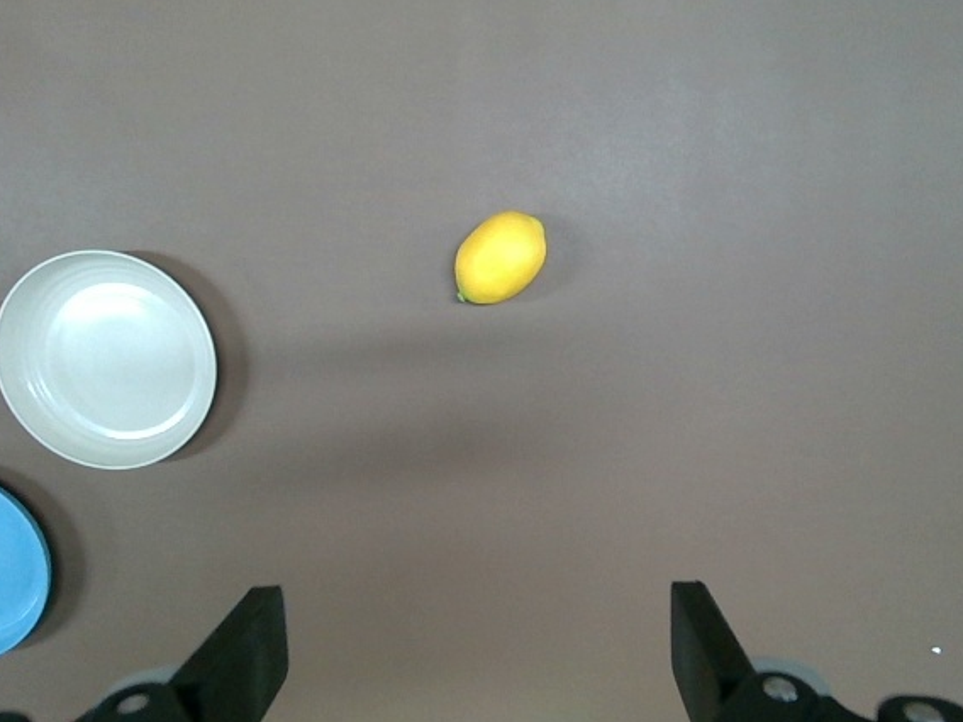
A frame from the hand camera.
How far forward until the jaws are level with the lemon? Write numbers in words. Thirty-seven centimetres.
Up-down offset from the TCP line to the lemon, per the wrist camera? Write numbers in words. Nine centimetres up.
